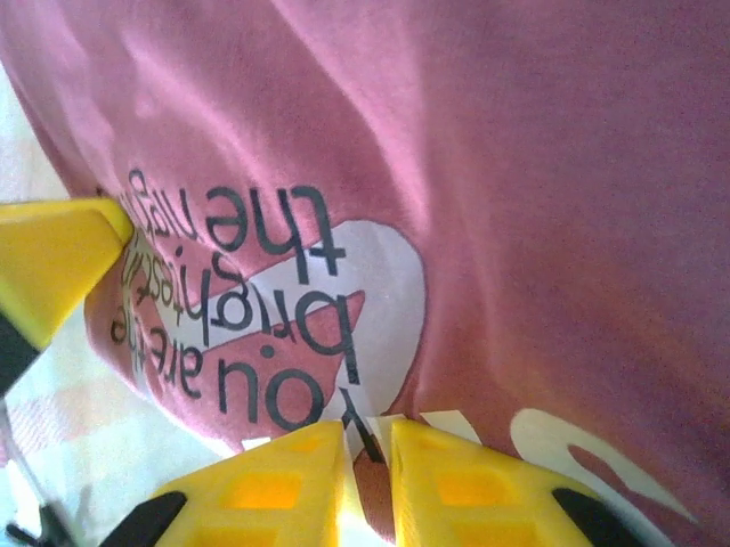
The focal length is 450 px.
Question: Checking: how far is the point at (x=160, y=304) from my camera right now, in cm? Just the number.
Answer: 12.7

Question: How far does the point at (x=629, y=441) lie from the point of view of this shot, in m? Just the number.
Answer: 0.064

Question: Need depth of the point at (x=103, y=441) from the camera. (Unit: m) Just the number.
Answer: 0.280

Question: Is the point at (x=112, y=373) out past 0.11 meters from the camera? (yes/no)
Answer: yes

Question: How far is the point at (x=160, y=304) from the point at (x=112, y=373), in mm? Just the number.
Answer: 142

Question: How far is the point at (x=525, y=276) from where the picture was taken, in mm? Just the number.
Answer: 66

